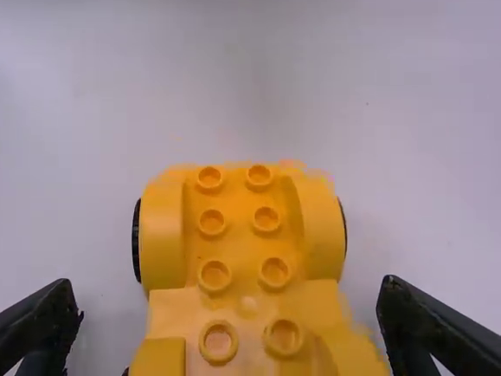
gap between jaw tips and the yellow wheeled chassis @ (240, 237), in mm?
17 millimetres
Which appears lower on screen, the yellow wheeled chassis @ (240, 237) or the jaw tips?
the jaw tips
